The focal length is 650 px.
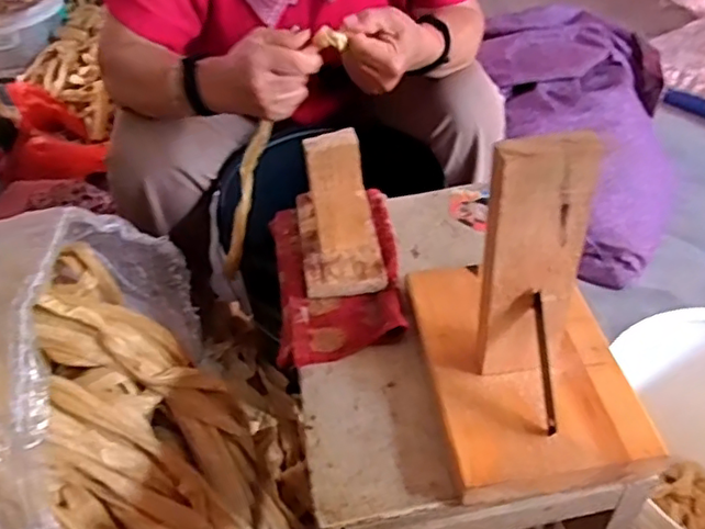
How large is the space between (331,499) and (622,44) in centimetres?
119.0

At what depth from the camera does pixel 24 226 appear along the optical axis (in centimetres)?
65.3

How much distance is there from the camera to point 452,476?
45.1 cm

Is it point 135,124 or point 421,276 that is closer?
point 421,276

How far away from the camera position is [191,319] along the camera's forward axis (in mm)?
820

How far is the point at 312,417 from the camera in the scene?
501mm

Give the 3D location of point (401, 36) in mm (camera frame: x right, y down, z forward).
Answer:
(50, -232, 660)

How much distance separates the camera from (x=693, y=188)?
138.0 centimetres

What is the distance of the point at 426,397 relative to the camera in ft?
1.65

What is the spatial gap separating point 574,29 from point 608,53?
8.9cm

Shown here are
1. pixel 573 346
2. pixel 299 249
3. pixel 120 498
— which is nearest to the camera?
pixel 573 346

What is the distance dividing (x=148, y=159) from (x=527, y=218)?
568mm

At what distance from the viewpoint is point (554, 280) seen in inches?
16.89

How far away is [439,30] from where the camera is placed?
0.75 metres

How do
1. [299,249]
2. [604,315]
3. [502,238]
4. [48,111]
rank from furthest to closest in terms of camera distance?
[48,111], [604,315], [299,249], [502,238]

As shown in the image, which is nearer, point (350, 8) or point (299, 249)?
point (299, 249)

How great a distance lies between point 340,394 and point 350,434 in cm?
3.9

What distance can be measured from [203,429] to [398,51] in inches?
17.19

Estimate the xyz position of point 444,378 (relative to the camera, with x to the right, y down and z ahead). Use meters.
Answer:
(0.069, 0.086, 0.488)

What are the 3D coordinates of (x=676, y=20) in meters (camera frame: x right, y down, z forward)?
(1.097, -0.826, 2.191)

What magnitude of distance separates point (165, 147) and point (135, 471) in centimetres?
41.6

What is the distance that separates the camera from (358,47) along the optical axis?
2.134ft

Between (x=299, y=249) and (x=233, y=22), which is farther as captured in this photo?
(x=233, y=22)
